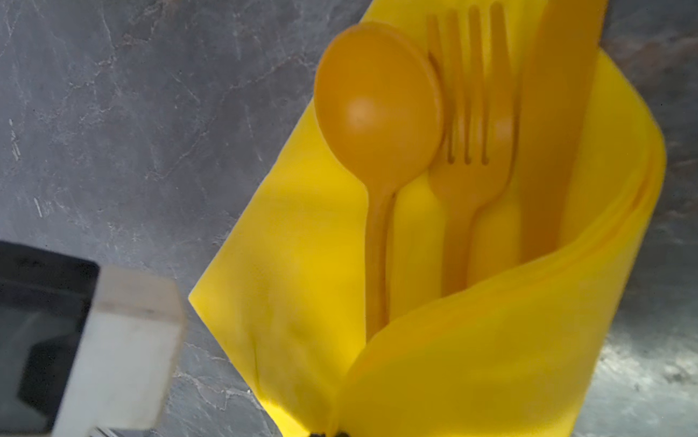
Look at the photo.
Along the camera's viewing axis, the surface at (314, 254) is 15 centimeters out.
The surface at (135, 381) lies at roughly 8 centimeters from the camera.
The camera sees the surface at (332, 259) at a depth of 15 centimeters.
